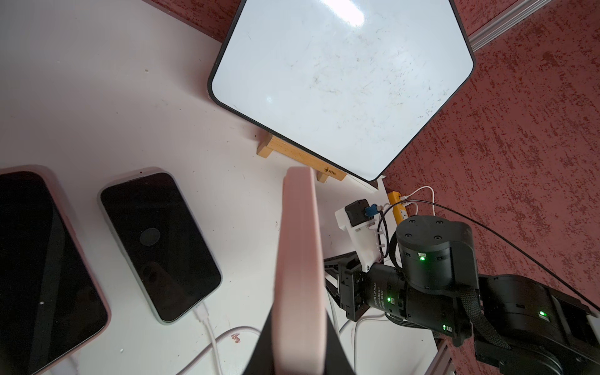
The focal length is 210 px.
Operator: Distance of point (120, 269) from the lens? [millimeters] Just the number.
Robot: 209
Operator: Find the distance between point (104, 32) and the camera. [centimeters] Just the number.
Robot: 27.7
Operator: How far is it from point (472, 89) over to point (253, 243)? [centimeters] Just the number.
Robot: 72.5
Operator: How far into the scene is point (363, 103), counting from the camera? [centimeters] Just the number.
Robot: 37.4
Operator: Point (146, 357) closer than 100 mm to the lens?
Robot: no
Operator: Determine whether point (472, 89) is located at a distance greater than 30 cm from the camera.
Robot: yes
